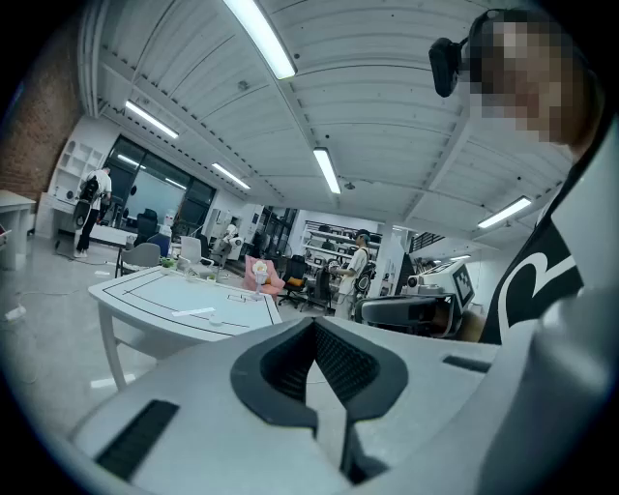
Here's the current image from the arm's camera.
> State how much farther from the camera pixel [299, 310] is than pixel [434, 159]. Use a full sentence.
The camera's distance to pixel [299, 310] is greater than its distance to pixel [434, 159] by 1.47 metres.
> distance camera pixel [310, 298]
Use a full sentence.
From the viewpoint of this photo, pixel [310, 298] is 3.37 metres away.
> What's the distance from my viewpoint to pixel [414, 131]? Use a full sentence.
Relative to the camera, pixel [414, 131] sits at a depth of 1.30 metres.
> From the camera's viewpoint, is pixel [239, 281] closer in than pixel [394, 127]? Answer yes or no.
no
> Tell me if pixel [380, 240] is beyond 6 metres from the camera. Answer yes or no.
no
